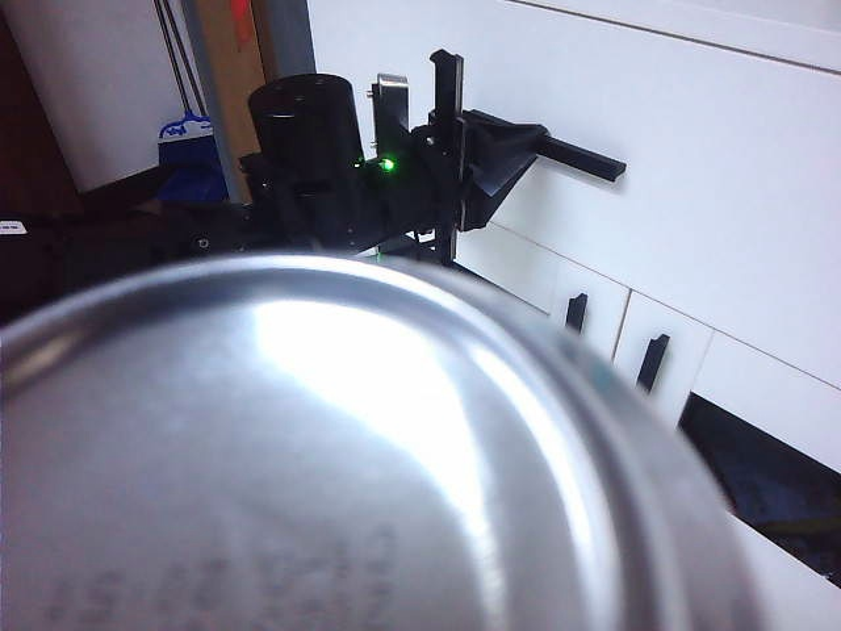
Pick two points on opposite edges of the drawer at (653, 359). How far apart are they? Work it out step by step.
Actual size ≈ 6.7 cm
Edges: (618, 345), (695, 376)
Size in pixels = √((695 − 618)² + (376 − 345)²) = 83 px
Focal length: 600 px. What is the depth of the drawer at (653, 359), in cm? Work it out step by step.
Distance = focal length × actual size / size in pixels = 600 × 6.7 / 83 = 48.4 cm
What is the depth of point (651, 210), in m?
0.439
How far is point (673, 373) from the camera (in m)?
0.499
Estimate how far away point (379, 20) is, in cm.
54.6
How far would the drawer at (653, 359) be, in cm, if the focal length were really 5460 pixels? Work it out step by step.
Distance = focal length × actual size / size in pixels = 5460 × 6.7 / 83 = 440.7 cm
